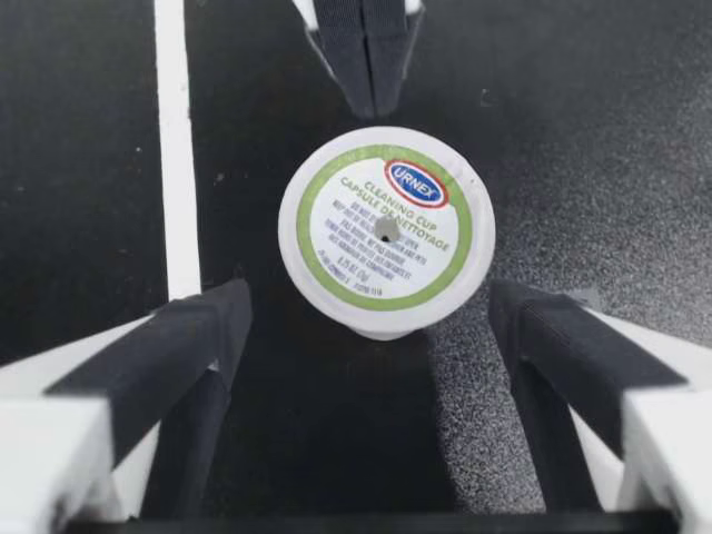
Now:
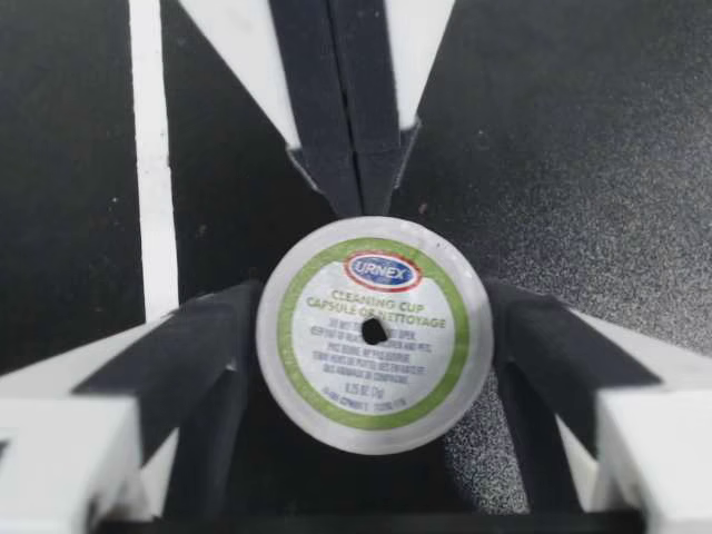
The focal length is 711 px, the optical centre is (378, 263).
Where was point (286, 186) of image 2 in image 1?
[299, 138]
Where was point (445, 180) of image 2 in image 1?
[450, 135]
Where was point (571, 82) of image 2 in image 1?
[570, 45]
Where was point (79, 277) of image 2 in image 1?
[104, 220]
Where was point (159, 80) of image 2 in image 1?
[180, 38]
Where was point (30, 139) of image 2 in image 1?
[58, 92]
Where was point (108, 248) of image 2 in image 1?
[131, 194]
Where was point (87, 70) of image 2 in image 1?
[112, 28]
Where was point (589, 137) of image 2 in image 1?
[586, 96]
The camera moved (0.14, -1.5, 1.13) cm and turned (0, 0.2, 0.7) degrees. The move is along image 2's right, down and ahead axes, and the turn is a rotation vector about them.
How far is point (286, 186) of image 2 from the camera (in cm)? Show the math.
In image 1: (299, 138)
Lens distortion: small
Without the rotation = (299, 138) rotated by (0, -0.2, -0.7) degrees = (295, 139)
Shift in y = 139 − 186 = -47 px
Pixels from centre = 139 − 263 = -124 px
Depth = (focal length × move down − pixels from centre × move ahead) / shift = (711 × (-1.5) − (-124) × 1.13) / (-47) = (-1066.5 − (-140.12)) / (-47) = -926.38 / (-47) = 19.7 cm
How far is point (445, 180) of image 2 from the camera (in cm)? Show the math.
In image 1: (450, 135)
Lens distortion: small
Without the rotation = (450, 135) rotated by (0, -0.2, -0.7) degrees = (446, 134)
Shift in y = 134 − 180 = -46 px
Pixels from centre = 134 − 263 = -129 px
Depth = (focal length × move down − pixels from centre × move ahead) / shift = (711 × (-1.5) − (-129) × 1.13) / (-46) = (-1066.5 − (-145.77)) / (-46) = -920.73 / (-46) = 20.0 cm
